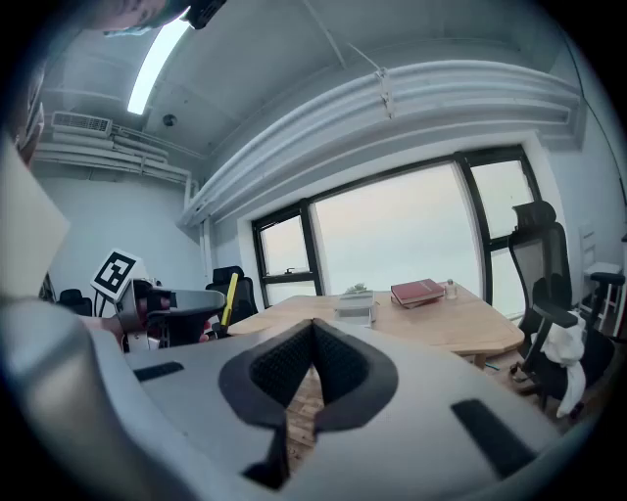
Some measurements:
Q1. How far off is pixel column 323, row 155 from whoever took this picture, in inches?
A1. ~48.2in.

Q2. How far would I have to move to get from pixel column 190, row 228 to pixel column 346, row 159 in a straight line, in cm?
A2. ~251.8cm.

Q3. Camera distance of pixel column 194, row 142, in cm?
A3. ~161.6cm.

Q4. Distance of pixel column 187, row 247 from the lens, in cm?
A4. ~193.2cm.

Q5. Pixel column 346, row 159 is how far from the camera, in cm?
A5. ~113.8cm.

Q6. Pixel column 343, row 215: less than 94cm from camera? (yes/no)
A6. No.

